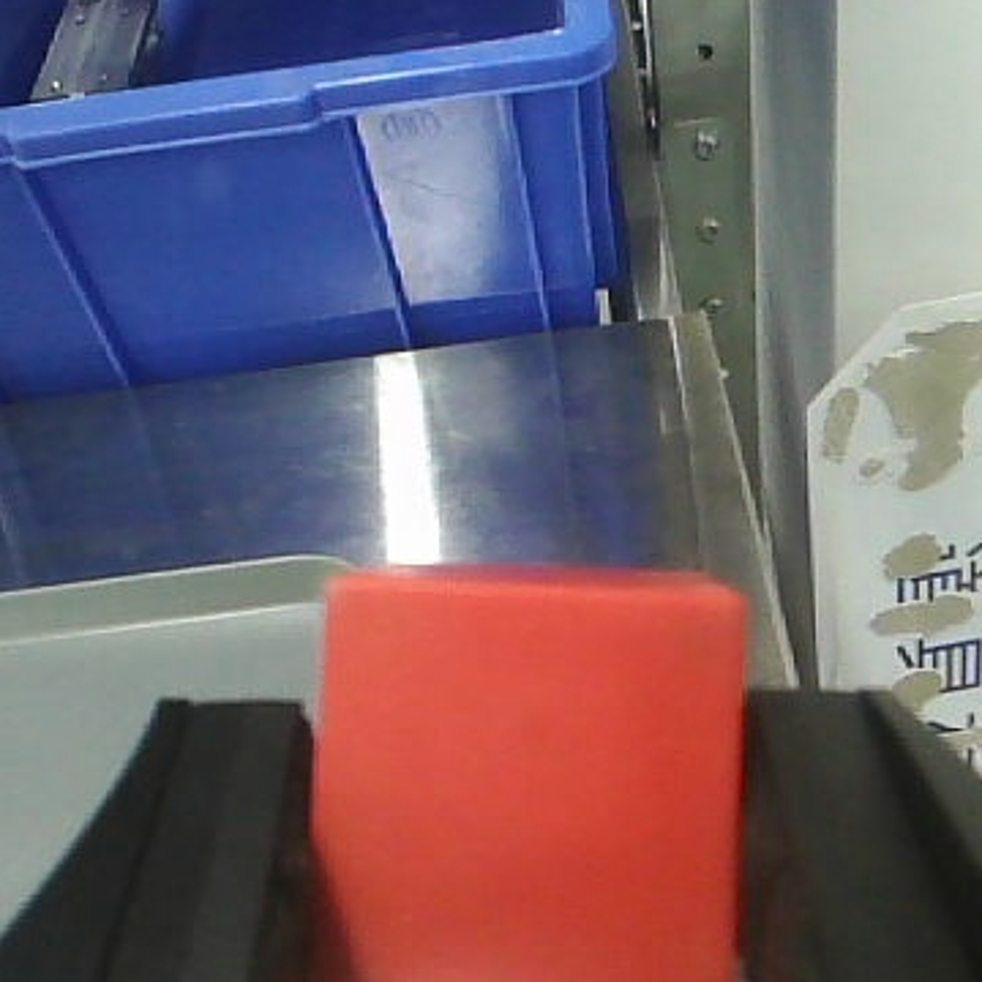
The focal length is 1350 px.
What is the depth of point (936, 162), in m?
0.778
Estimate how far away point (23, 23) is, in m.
0.773
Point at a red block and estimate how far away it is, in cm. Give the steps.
Pixel: (530, 737)
Edge pixels: (315, 789), (738, 804)
Span in the image = sqrt((738 - 315)**2 + (804 - 789)**2) = 423 px
Real span ~ 3.4 cm
Distance from the camera = focal length * real span / span in the image = 1350 * 3.4 / 423 = 10.9 cm
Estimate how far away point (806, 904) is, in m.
0.090
